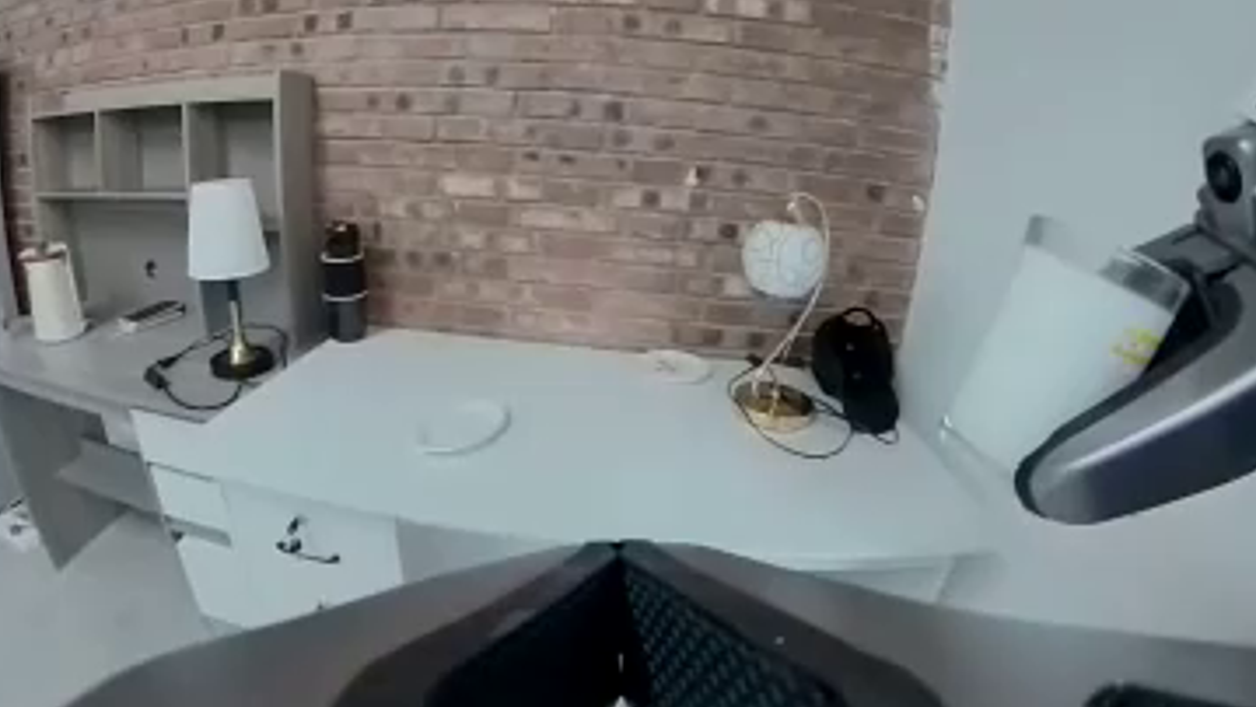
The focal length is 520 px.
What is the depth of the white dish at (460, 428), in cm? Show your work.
Real size ≈ 13.7 cm
Opposite edges: (418, 427), (505, 427)
Size in the image = 505 - 418 = 87 px
Depth = focal length · real size / size in the image = 520 · 13.7 / 87 = 81.9 cm
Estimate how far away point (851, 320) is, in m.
1.096
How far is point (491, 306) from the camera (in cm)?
115.2
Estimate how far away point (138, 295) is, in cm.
116.6
